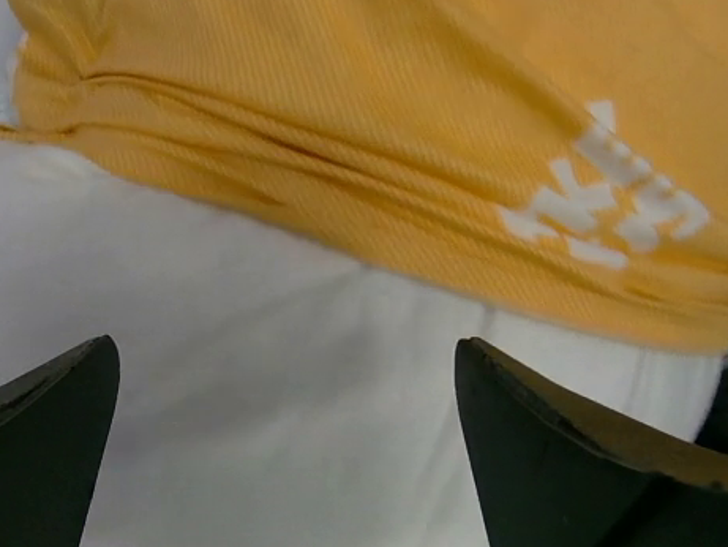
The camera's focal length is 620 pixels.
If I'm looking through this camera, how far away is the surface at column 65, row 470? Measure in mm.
It's about 114 mm away.

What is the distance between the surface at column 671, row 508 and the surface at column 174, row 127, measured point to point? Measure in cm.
Looks like 18.2 cm.

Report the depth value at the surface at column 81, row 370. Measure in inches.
It's about 4.8 in away.

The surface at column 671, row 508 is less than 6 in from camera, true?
yes

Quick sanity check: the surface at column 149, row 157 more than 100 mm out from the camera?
yes

